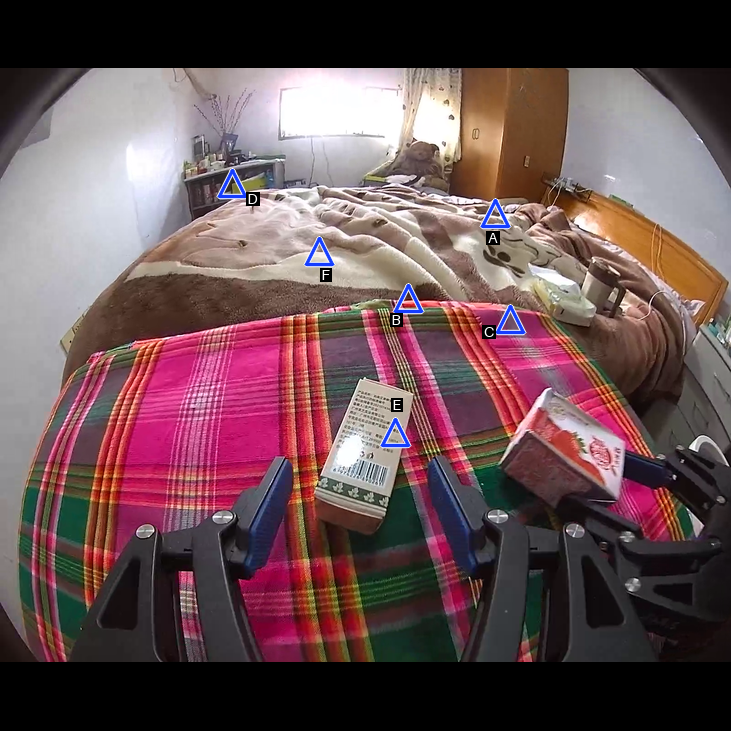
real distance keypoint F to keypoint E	47.4 cm
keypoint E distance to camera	13.0 cm
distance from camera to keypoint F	49.5 cm
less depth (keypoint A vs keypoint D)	keypoint A
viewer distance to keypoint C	25.3 cm
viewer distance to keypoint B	39.3 cm
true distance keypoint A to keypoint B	119.0 cm
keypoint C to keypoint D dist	224.3 cm
